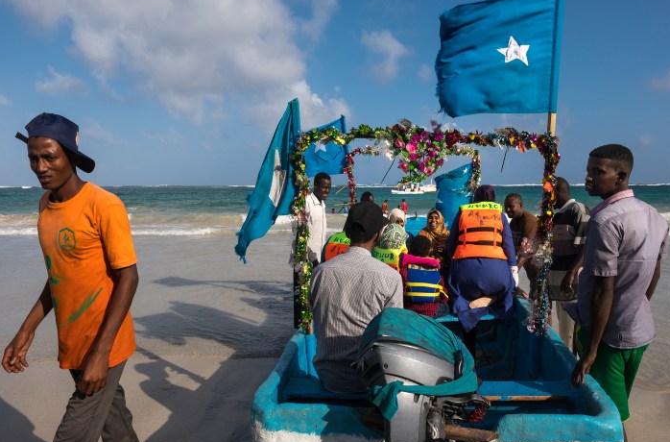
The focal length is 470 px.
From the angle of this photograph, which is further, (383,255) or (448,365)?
(383,255)

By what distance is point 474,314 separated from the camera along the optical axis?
4.28 metres

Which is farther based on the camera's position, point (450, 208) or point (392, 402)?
point (450, 208)

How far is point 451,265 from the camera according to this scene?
4527mm

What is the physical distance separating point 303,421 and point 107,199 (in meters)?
1.56

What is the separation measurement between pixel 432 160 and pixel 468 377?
2492 millimetres

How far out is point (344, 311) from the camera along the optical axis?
284cm

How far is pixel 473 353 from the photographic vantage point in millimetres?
4637

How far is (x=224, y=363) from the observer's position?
223 inches

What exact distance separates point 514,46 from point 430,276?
88.6 inches

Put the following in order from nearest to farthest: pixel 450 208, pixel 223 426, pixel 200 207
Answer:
pixel 223 426
pixel 450 208
pixel 200 207

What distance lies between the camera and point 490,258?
4.29m

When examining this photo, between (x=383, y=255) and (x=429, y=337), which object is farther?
(x=383, y=255)

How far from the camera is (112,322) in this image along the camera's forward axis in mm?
2375

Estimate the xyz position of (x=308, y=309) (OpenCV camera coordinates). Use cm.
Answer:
(-24, 80, 424)

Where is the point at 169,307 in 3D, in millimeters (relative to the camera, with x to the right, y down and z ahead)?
(-2904, 1525, 8211)

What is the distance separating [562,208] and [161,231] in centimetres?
1912

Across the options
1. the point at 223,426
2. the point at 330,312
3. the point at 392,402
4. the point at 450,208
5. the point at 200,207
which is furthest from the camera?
the point at 200,207

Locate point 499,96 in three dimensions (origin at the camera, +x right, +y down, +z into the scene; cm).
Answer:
(153, -116, 440)

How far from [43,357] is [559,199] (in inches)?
252

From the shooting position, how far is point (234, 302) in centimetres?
860

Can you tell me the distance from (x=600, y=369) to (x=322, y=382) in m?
1.75

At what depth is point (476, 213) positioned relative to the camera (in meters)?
4.41
